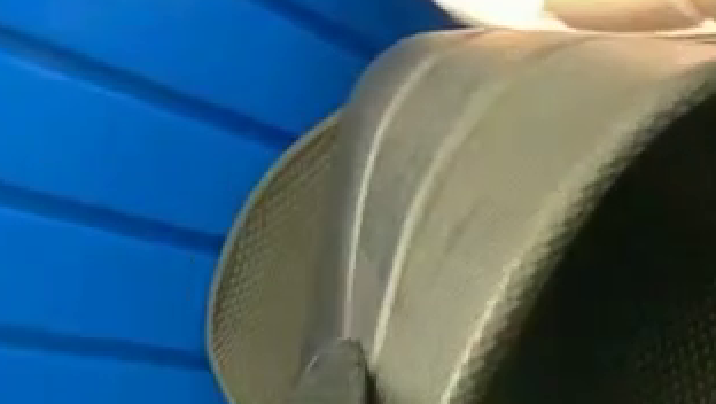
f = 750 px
How much distance separates the camera from pixel [235, 191]? I need it in centimeters.
=> 18.9 cm.
Check whether pixel [187, 274] lies at a greater depth than pixel [675, 212]. Answer yes or no.
=> yes
Where along the depth axis is pixel [97, 402], counting from the camera? I need it in centimeters.
=> It's 18.0 cm away.
Looking at this photo, what's the depth of pixel [83, 44]? I need it in centimeters.
=> About 15.9 cm from the camera.
Based on this photo, what's the distance between pixel [448, 389] and pixel [698, 187]? I need it in centimeters.
=> It comes to 7.4 cm.
